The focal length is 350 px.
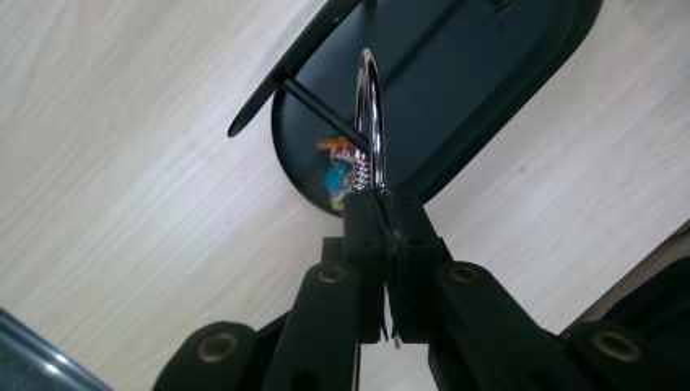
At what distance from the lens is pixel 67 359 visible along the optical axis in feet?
1.031

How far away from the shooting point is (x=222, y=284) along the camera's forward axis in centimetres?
31.2

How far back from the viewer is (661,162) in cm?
31.9

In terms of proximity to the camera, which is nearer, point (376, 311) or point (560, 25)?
point (376, 311)

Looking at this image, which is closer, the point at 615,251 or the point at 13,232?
the point at 13,232

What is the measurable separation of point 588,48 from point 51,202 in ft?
1.536

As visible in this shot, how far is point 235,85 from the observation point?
0.931 feet

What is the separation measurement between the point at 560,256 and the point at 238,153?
30.6cm

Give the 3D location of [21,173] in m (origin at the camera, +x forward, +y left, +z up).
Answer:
(0.284, 0.262, 0.018)

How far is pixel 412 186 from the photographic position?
12.15 inches

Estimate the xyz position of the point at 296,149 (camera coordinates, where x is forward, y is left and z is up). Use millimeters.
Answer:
(295, 40, 39)

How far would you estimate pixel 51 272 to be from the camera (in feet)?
0.983

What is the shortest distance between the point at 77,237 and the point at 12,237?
0.167 ft

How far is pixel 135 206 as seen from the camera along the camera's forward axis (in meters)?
0.295

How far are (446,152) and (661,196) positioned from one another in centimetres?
21.0

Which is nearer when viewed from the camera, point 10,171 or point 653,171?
point 10,171

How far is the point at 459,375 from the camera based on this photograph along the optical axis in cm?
6.5
